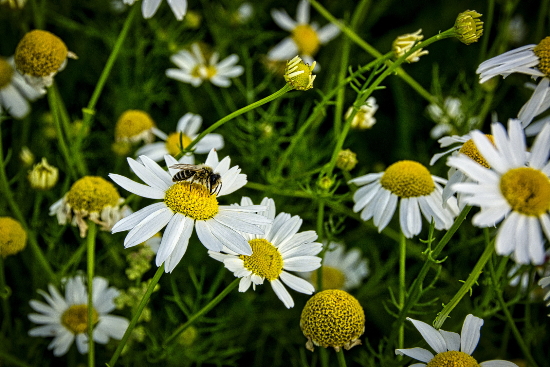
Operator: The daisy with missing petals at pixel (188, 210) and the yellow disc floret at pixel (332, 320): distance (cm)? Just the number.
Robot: 3.6
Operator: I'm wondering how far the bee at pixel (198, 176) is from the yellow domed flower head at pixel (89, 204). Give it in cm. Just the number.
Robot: 2.8
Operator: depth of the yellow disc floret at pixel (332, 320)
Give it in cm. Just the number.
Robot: 13.9
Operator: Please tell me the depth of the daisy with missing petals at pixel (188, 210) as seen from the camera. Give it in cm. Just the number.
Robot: 13.9
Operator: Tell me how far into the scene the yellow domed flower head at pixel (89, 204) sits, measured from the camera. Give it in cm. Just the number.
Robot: 15.4
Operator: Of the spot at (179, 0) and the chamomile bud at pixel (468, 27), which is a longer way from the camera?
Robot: spot at (179, 0)
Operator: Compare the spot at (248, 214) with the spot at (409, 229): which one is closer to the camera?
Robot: spot at (248, 214)
